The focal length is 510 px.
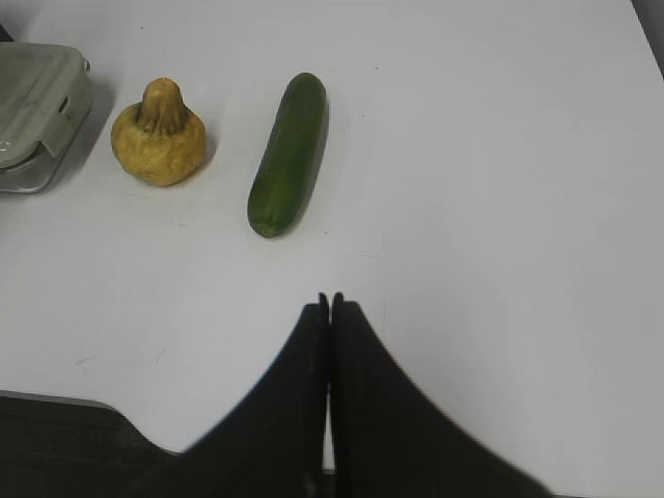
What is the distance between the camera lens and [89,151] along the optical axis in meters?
0.453

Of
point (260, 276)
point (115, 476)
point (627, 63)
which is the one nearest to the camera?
point (115, 476)

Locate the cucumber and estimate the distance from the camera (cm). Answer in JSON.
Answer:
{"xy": [288, 153], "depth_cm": 39.8}

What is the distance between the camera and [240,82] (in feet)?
1.656

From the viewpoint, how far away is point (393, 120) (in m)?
0.472

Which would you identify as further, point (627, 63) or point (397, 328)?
point (627, 63)

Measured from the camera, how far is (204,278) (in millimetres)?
379

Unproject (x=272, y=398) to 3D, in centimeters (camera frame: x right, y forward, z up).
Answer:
(-1.0, 7.9, -2.6)

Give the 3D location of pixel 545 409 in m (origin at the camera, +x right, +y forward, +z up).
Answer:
(0.132, 0.322, -0.112)

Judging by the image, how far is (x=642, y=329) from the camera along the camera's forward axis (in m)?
0.352

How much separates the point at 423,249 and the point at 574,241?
11.6 centimetres

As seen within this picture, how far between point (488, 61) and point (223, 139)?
0.277 metres

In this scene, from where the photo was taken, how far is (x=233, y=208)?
416mm

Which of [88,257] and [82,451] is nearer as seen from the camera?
[82,451]

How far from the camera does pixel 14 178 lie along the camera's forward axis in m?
0.391

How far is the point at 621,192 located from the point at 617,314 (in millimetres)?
116

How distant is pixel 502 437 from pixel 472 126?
27.1 cm

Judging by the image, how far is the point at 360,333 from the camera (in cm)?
10.0
